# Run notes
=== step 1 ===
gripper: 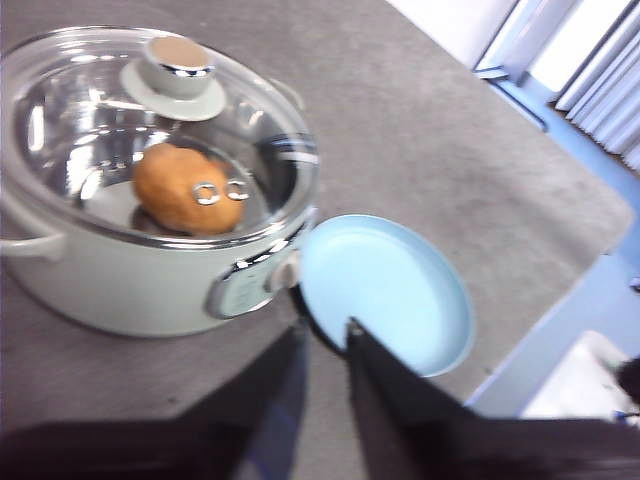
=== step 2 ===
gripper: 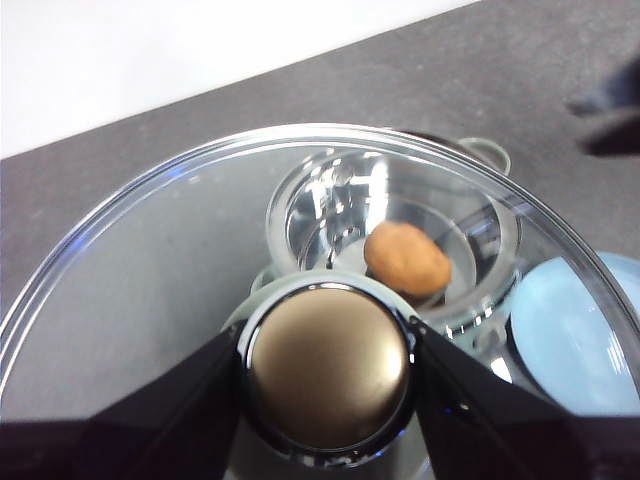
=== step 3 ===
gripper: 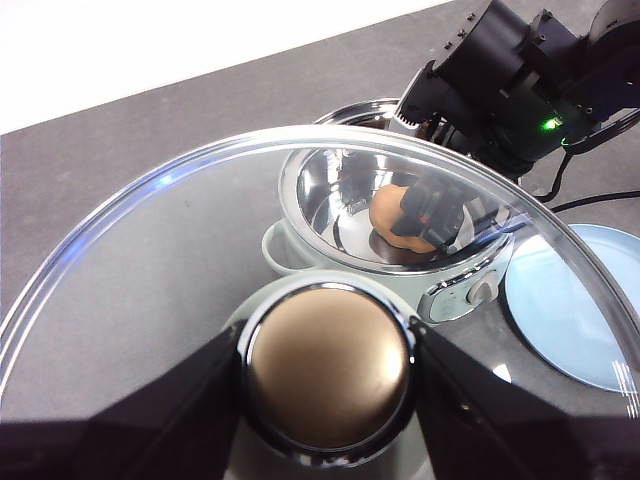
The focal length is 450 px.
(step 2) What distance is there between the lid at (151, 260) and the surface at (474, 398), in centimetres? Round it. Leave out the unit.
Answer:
55
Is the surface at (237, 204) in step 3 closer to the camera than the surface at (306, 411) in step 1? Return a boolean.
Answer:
False
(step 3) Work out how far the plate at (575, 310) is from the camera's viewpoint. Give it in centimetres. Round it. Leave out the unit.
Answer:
50
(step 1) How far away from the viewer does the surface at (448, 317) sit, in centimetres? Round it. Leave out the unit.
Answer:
50
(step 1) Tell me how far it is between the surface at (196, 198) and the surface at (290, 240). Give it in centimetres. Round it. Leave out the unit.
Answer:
8
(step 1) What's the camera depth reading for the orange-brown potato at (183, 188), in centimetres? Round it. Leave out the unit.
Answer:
36
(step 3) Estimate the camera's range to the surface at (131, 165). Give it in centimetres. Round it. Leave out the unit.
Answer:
69
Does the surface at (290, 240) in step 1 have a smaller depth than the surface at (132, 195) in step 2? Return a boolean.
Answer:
False
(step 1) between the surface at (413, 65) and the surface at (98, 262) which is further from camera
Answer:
surface at (413, 65)
